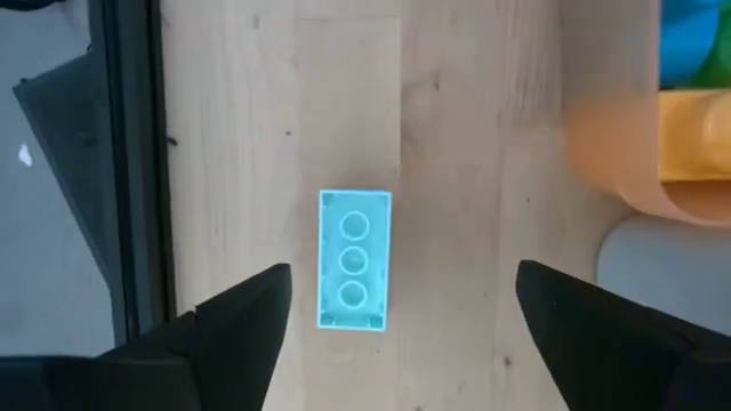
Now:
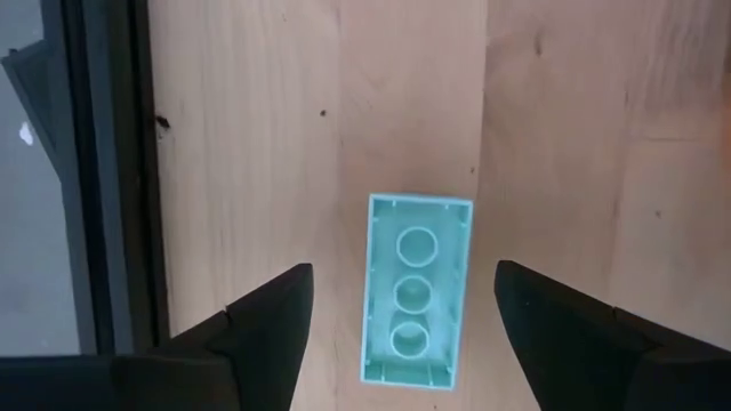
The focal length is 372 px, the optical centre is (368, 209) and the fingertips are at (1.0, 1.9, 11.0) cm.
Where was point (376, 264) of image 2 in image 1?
[326, 239]
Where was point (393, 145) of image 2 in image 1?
[337, 154]
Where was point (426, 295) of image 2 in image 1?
[363, 261]
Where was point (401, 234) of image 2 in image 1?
[343, 217]
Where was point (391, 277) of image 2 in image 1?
[337, 248]
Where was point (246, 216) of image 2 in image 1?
[233, 207]
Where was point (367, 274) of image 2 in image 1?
[319, 245]
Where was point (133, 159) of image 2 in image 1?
[152, 169]
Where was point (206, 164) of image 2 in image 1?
[203, 172]
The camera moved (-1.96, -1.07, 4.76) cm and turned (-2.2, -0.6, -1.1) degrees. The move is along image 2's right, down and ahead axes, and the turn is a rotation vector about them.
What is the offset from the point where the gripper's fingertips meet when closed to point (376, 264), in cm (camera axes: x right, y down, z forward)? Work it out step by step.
In image 1: (326, 239)
Lens distortion: small
Without the rotation = (326, 239) rotated by (2.2, 0.6, 1.1) degrees = (330, 224)
Parallax in x = 330 - 376 = -46 px
Pixels from centre = 330 - 368 = -38 px
Depth = (focal length * move right - pixels from centre * move ahead) / parallax = (372 * (-1.96) - (-38) * 4.76) / (-46) = (-729.12 - (-180.88)) / (-46) = -548.24 / (-46) = 11.9 cm
Right of the camera = (x - centre x) * depth / focal length = (376 - 368) * 11.9 / 372 = 0.3 cm
Down from the camera = (y - centre y) * depth / focal length = (264 - 209) * 11.9 / 372 = 1.8 cm
From the fingertips = (right, down, depth) - fingertips = (0.3, 1.8, 11.9) - (1.0, 1.9, 11.0) = (-0.7, -0.1, 0.9) cm
Would the fingertips close on that exact spot? maybe
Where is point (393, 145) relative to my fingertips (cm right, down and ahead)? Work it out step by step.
In image 1: (337, 154)
Lens distortion: small
Without the rotation = (337, 154) rotated by (2.2, 0.6, 1.1) degrees = (342, 139)
Parallax in x = 342 - 393 = -51 px
Pixels from centre = 342 - 368 = -26 px
Depth = (focal length * move right - pixels from centre * move ahead) / parallax = (372 * (-1.96) - (-26) * 4.76) / (-51) = (-729.12 - (-123.76)) / (-51) = -605.36 / (-51) = 11.9 cm
Right of the camera = (x - centre x) * depth / focal length = (393 - 368) * 11.9 / 372 = 0.8 cm
Down from the camera = (y - centre y) * depth / focal length = (145 - 209) * 11.9 / 372 = -2.0 cm
From the fingertips = (right, down, depth) - fingertips = (0.8, -2.0, 11.9) - (1.0, 1.9, 11.0) = (-0.2, -3.9, 0.9) cm
Would the fingertips close on that exact spot? no
